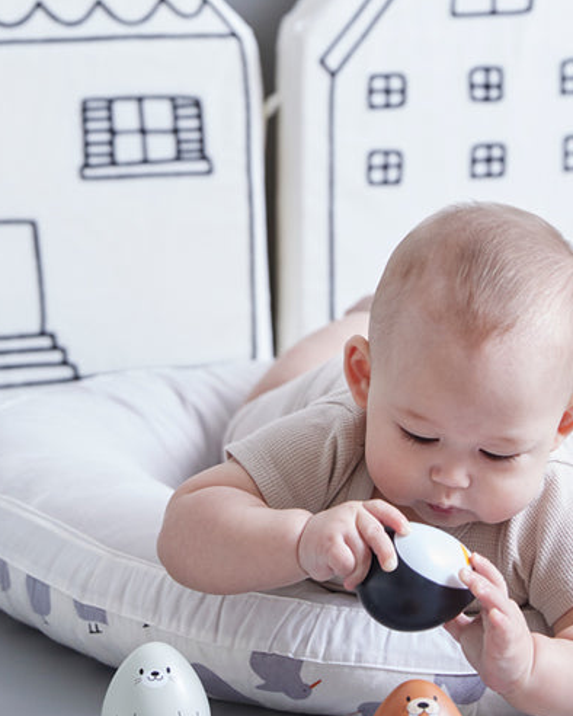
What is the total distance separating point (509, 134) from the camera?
1.62 metres

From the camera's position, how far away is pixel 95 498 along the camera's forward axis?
1.11 metres

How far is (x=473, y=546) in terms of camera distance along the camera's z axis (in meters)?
0.99

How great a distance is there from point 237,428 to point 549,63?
0.59m

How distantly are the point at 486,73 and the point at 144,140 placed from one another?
37 cm

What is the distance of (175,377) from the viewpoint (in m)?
1.42

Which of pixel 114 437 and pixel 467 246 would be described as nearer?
pixel 467 246

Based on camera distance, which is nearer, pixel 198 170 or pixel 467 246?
pixel 467 246

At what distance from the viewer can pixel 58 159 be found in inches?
59.7

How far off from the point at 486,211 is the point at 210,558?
27cm

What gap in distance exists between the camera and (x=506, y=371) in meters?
0.87

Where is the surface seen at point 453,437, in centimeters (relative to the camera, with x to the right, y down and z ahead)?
(10, 5, 89)

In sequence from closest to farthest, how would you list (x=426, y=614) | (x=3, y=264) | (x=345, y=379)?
1. (x=426, y=614)
2. (x=345, y=379)
3. (x=3, y=264)

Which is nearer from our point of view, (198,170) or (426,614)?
(426,614)

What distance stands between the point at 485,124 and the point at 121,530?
73 cm

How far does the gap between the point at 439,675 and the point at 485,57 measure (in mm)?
814

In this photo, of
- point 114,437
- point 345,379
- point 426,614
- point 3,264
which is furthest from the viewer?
point 3,264

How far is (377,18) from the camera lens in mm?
1551

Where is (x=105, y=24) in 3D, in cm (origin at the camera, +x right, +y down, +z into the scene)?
(-18, -34, 151)

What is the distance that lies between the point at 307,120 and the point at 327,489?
0.65 meters

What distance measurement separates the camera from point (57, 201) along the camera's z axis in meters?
1.52

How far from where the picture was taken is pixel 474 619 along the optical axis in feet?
3.05

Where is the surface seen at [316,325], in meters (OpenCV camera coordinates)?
(0.03, -0.03, 1.60)
